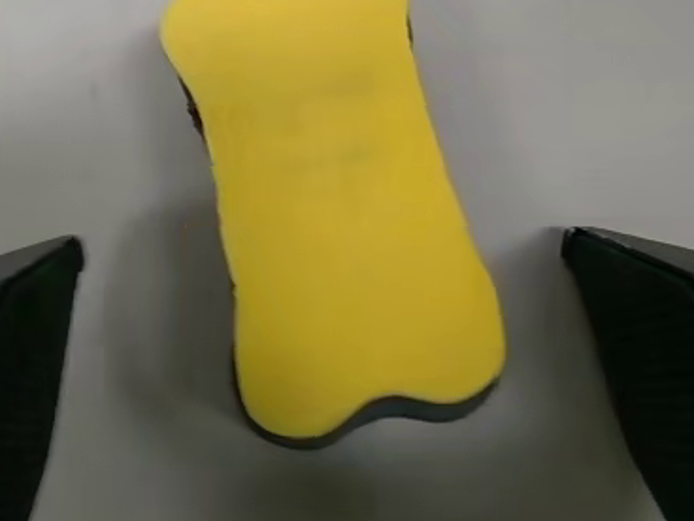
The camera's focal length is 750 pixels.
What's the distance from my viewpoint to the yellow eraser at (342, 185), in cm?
Looks like 9.7 cm.
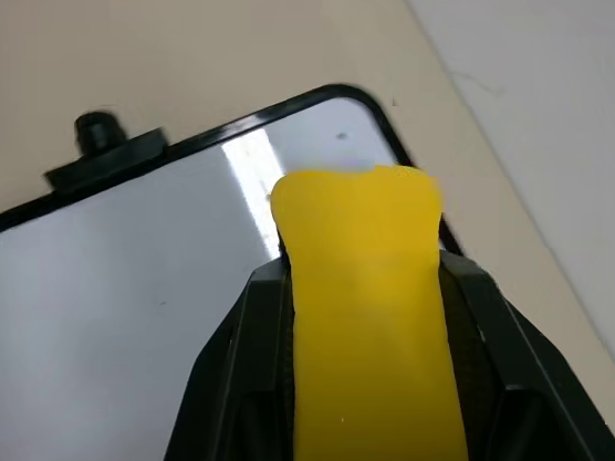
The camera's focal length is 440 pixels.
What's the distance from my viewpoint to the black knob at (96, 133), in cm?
Looks like 11.3 cm.
